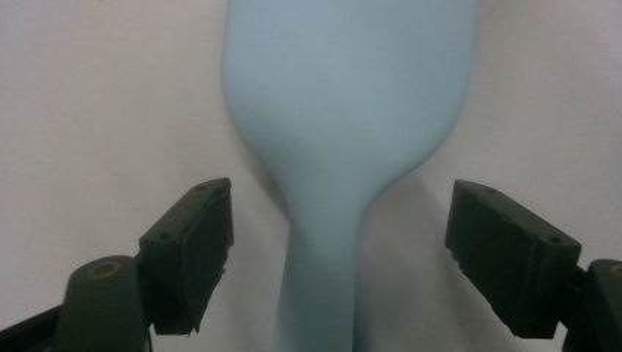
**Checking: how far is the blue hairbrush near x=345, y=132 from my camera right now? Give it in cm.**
9 cm

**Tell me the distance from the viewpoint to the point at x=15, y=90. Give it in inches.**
6 in

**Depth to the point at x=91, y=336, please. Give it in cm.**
5 cm

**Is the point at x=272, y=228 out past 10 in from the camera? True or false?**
false

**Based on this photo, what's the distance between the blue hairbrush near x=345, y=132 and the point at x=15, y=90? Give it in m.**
0.15 m

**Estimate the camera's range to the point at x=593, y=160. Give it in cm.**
11 cm

